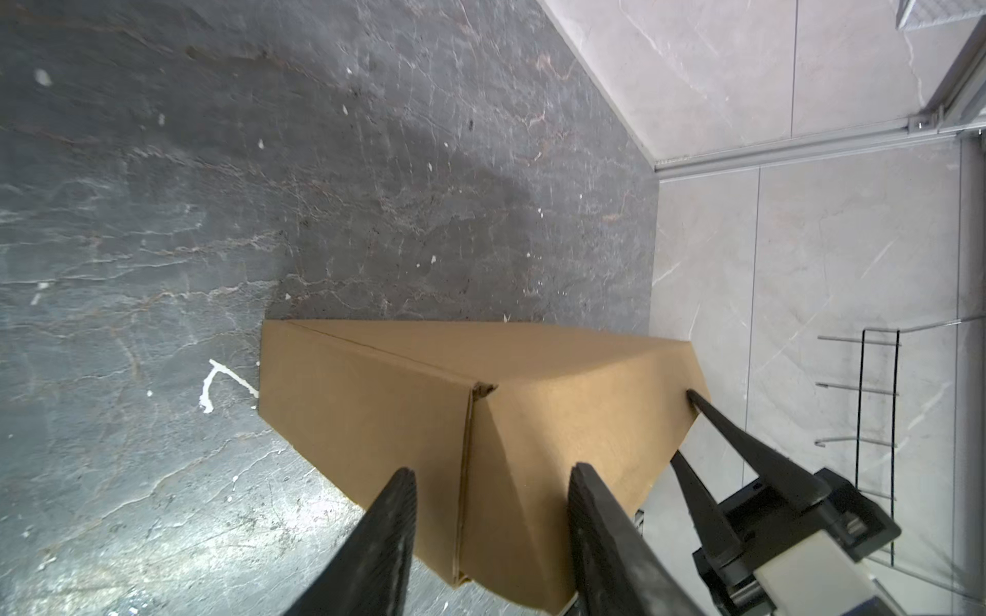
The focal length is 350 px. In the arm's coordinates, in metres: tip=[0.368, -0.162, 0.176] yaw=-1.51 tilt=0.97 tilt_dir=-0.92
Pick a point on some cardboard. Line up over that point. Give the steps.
Cardboard: pixel (484, 405)
Spot straight below the gripper: (492, 489)
Error right in the image: about -0.008 m
Error up in the image: about 0.024 m
Image right, in the arm's axes = (cos(yaw), sin(yaw)) = (cos(-1.51), sin(-1.51)) = (0.061, -0.998)
Image up, in the arm's axes = (-sin(yaw), cos(yaw)) = (0.998, 0.061)
Move = error right * image right + error up * image up = -0.008 * (0.061, -0.998) + 0.024 * (0.998, 0.061) = (0.023, 0.009) m
Goal = tip + move = (0.368, -0.162) + (0.023, 0.009) = (0.391, -0.153) m
Length of the move = sqrt(0.023^2 + 0.009^2) = 0.025 m
Lined up before moving (within 0.02 m)? 0.025 >= 0.02, so no
